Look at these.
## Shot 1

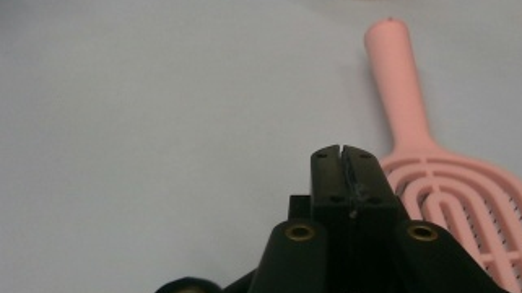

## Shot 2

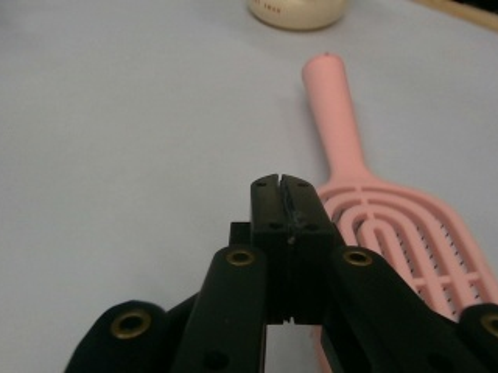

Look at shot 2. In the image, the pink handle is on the right.
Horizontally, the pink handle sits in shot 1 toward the right.
